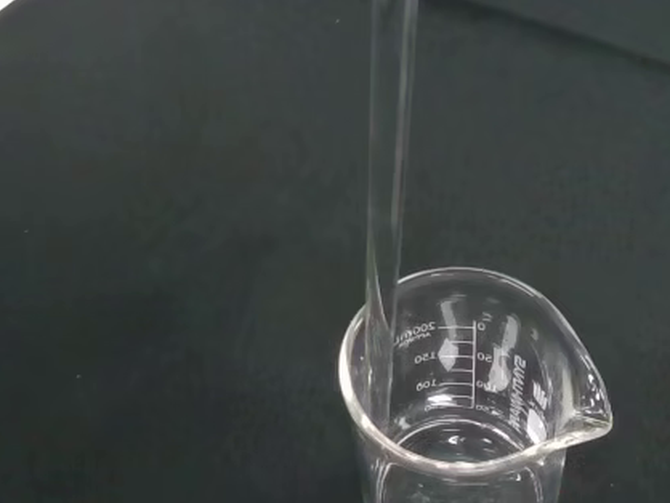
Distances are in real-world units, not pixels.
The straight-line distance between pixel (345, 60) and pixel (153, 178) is 12.2 centimetres.
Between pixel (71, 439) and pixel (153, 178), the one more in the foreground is pixel (71, 439).
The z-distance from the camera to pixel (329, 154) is 47.2 centimetres.
